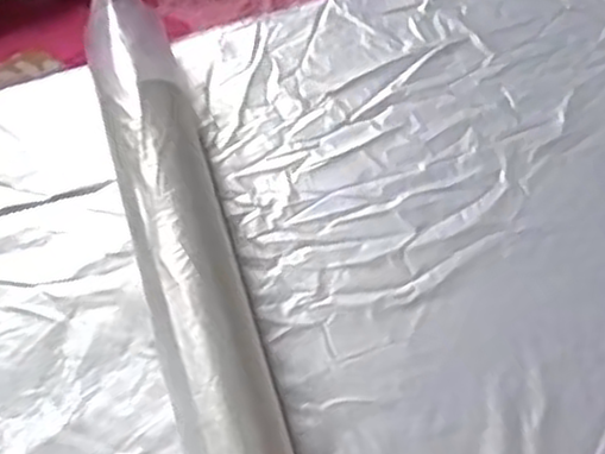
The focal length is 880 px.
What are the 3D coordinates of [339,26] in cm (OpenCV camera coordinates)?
(2.0, -10.5, 45.5)

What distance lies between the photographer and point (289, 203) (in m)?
0.420

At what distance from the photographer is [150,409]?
1.277ft

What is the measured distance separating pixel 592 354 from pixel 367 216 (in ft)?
0.390

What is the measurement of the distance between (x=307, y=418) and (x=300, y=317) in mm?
44

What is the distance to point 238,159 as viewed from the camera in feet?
1.409

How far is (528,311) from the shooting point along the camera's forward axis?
38.9cm

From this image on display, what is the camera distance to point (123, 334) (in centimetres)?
40.1

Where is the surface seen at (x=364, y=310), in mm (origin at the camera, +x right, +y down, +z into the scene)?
(28, 37, 397)

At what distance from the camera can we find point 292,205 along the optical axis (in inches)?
16.52

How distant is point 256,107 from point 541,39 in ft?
0.496

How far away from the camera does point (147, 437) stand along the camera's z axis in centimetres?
38.5

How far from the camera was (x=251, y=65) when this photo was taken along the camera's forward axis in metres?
0.450

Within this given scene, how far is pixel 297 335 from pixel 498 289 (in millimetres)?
92

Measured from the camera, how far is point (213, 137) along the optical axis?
43.6cm

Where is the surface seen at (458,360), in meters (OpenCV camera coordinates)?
(0.068, 0.058, 0.384)

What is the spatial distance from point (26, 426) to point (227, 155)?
0.148 metres
